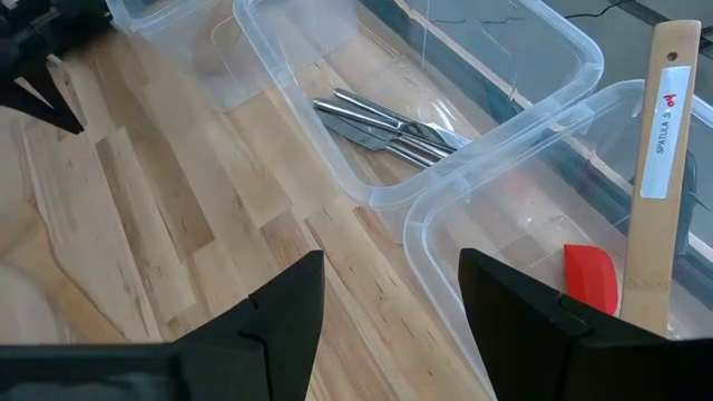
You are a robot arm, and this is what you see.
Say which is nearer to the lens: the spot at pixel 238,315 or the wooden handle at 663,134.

The spot at pixel 238,315 and the wooden handle at 663,134 differ in depth, and the closer of them is the spot at pixel 238,315.

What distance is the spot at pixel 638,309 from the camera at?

The spot at pixel 638,309 has a depth from the camera of 213 mm.

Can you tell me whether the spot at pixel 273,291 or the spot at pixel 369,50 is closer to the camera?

Of the spot at pixel 273,291 and the spot at pixel 369,50, the shallower in depth is the spot at pixel 273,291.

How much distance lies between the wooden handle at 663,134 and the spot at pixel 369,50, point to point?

In the real scene, the wooden handle at 663,134 and the spot at pixel 369,50 are separated by 350 mm, point to point.

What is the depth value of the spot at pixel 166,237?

The spot at pixel 166,237 appears at a camera distance of 398 mm.

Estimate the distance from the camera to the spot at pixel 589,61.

The spot at pixel 589,61 is at a depth of 226 mm.

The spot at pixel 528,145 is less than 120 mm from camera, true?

No.

